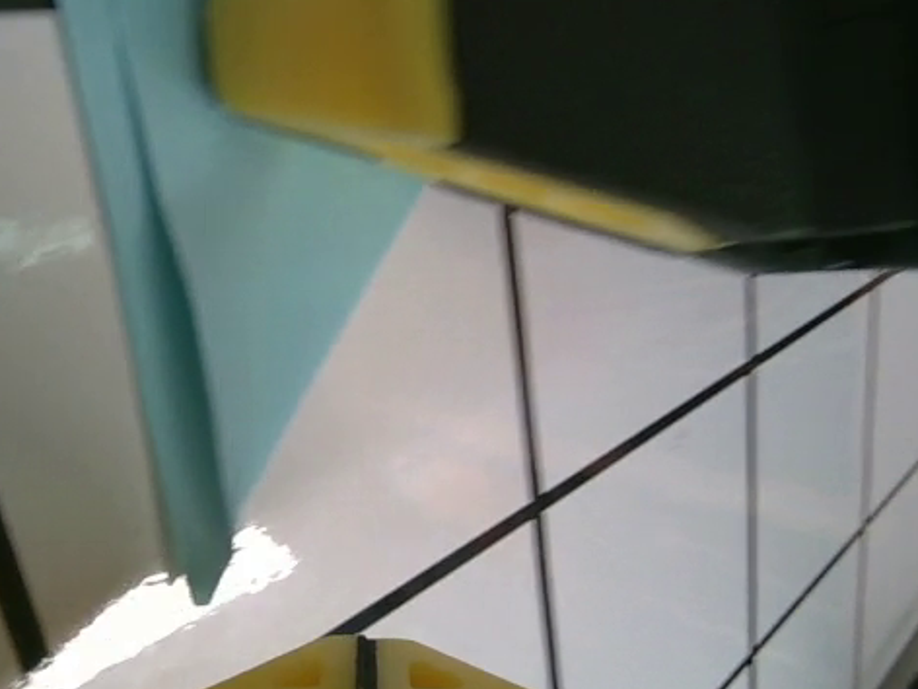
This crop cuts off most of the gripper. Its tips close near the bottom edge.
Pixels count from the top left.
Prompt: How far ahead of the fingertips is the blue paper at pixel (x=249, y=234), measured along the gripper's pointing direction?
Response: 0.039 m

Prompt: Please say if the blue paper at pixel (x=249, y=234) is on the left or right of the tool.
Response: left

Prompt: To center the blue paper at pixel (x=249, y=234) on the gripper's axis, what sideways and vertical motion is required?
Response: 0.017 m to the left; 0.044 m up

